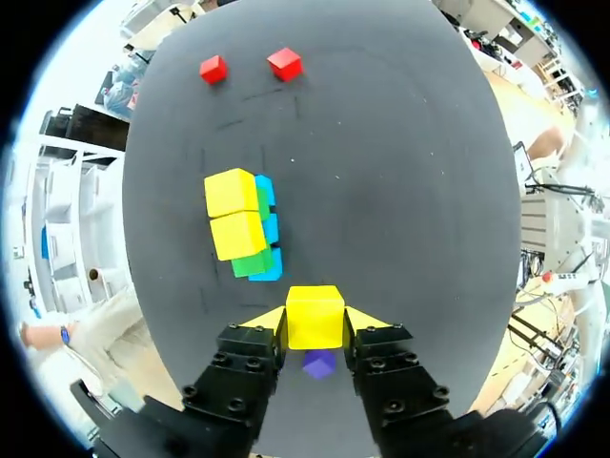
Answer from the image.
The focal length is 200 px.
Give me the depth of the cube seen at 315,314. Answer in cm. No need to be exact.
10 cm.

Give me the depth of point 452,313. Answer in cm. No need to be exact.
21 cm.

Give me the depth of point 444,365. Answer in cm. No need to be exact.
22 cm.

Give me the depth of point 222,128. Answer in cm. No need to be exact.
22 cm.

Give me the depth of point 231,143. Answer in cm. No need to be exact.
22 cm.

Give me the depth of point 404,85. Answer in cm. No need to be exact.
19 cm.

